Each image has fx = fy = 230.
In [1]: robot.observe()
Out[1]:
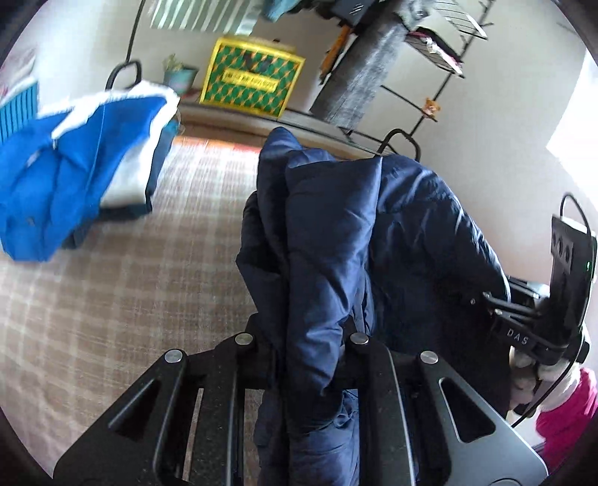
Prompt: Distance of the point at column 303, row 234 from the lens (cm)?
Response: 8.3 cm

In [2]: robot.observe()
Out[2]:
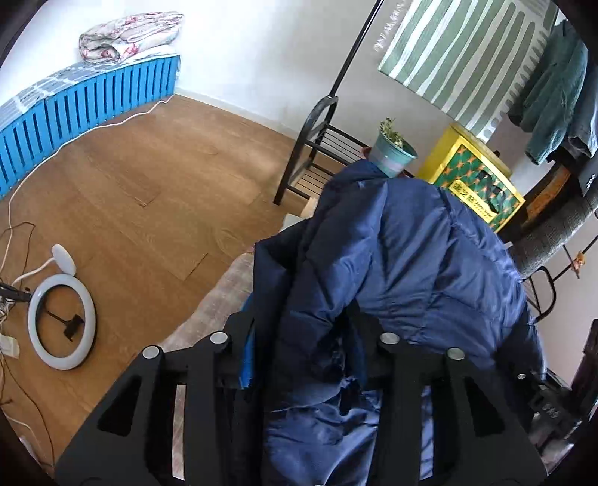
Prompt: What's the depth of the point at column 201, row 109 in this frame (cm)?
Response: 111.4 cm

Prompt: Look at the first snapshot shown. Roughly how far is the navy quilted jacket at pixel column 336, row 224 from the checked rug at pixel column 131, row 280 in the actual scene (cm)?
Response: 23.2 cm

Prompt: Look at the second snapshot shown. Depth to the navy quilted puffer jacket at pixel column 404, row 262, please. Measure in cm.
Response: 13.4 cm

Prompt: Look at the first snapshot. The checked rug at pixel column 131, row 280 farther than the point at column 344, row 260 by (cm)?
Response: 12.0 cm

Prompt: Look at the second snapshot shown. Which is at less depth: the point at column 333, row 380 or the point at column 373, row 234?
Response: the point at column 333, row 380

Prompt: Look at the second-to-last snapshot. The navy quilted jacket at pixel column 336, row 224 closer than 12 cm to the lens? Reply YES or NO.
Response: YES

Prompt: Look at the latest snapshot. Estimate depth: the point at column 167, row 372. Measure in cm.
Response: 6.0 cm

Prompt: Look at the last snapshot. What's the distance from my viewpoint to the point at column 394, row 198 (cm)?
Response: 14.6 cm

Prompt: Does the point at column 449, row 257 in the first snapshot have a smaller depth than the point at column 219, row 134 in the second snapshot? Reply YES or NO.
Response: YES

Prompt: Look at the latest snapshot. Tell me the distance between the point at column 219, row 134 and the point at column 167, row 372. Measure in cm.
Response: 113.3 cm

